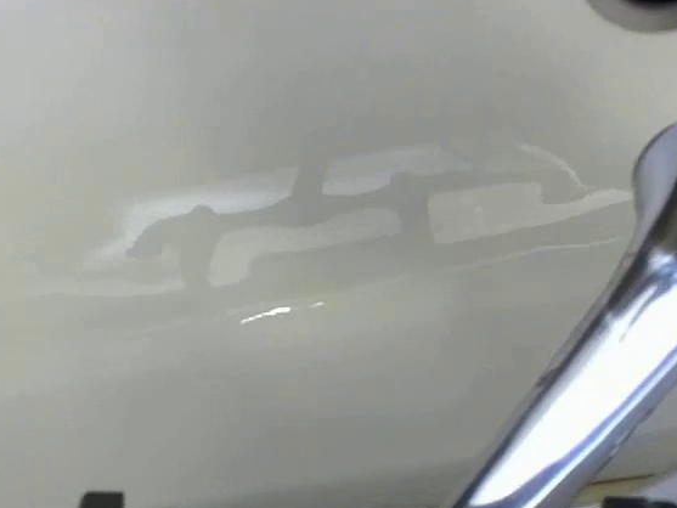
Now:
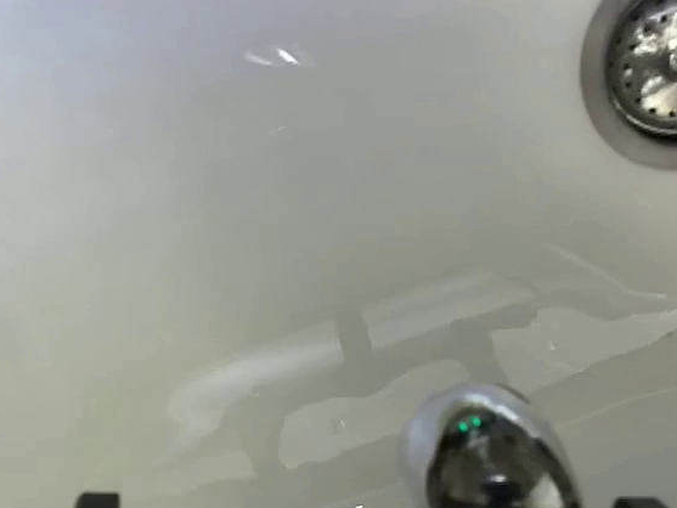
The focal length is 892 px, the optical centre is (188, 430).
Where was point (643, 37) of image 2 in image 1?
out of view
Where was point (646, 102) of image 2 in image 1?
out of view
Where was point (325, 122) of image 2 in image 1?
out of view
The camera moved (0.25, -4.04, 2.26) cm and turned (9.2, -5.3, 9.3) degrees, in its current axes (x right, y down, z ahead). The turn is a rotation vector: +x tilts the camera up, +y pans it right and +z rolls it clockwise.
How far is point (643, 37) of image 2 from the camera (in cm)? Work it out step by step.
Match in image 1: out of view, so can't triangulate
Estimated depth ≈ 47.2 cm
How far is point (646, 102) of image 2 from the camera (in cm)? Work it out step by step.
Match in image 1: out of view, so can't triangulate
Estimated depth ≈ 48.0 cm
